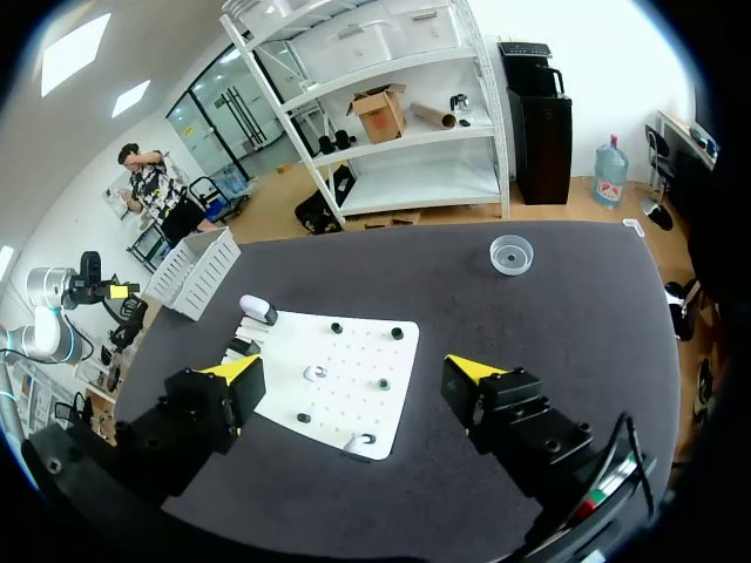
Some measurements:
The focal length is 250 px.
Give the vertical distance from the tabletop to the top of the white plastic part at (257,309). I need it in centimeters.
5.8 cm

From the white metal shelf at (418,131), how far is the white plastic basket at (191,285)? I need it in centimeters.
123.1 cm

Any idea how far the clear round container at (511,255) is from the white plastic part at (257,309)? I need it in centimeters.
36.2 cm

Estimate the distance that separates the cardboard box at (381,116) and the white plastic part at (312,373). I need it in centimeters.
122.9 cm

